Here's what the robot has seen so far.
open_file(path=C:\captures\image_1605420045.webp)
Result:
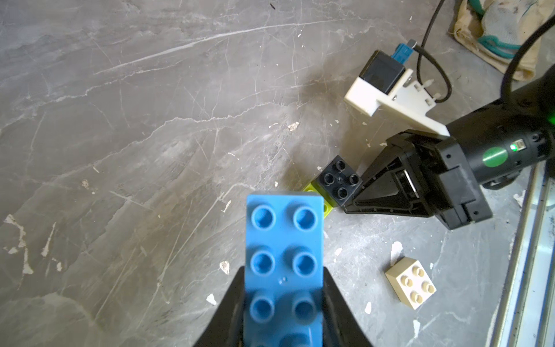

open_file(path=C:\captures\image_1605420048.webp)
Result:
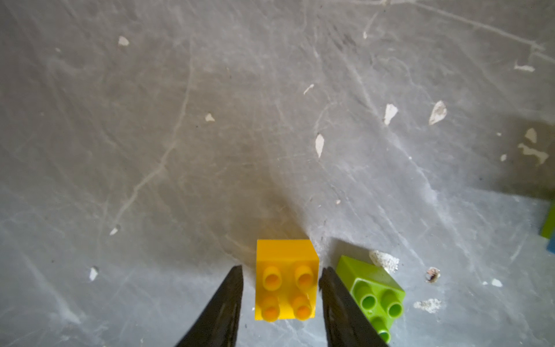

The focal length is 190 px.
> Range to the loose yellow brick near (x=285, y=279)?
About 9.2 centimetres.
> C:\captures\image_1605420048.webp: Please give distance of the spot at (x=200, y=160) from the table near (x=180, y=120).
About 2.1 centimetres.
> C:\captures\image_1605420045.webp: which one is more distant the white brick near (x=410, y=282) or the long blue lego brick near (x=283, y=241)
The white brick.
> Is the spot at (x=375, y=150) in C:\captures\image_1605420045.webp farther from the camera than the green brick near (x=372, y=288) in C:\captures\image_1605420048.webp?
Yes.
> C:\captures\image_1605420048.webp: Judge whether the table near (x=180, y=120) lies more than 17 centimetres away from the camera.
No.
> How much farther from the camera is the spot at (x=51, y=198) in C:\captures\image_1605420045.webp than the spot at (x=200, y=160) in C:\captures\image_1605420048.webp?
9.5 centimetres.
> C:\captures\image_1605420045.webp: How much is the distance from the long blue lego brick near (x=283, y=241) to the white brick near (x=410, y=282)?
About 19.1 centimetres.
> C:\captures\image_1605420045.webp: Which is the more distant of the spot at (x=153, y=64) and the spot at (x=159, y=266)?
The spot at (x=153, y=64).
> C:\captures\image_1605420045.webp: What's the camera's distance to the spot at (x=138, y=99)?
About 23.2 centimetres.
